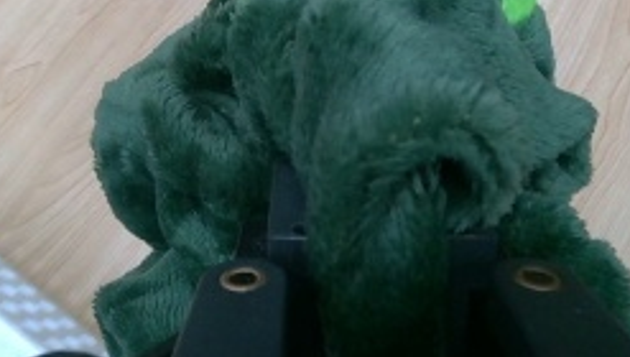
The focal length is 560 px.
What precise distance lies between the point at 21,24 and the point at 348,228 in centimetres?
32.1

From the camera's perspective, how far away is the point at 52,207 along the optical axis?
0.299 meters

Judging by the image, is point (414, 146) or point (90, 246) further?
point (90, 246)

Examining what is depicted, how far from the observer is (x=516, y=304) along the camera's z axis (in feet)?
0.229

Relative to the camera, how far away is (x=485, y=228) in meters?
0.085

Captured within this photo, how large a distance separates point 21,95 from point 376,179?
0.301m

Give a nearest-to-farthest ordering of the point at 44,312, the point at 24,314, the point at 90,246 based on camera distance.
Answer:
the point at 24,314
the point at 44,312
the point at 90,246

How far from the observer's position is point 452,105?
0.242 ft

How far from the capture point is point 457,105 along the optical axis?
0.074 m

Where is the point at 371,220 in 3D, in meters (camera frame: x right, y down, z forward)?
(0.008, 0.006, 0.077)

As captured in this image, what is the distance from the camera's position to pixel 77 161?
11.95 inches

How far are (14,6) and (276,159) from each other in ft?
0.999

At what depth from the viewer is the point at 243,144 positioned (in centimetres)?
10.7

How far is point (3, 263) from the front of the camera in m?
0.289

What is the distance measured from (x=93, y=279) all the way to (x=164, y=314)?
0.197 meters

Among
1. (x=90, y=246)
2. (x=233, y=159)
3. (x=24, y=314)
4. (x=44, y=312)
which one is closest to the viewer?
(x=233, y=159)

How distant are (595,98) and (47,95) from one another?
0.301 m

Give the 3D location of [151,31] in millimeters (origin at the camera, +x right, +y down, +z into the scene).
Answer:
(-95, -85, 316)

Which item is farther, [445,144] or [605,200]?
[605,200]

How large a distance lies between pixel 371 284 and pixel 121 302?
6.3 cm

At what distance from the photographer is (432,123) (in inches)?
2.91

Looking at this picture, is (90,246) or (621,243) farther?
(90,246)

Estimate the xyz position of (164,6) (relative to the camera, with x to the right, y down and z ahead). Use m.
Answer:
(-0.088, -0.101, 0.318)
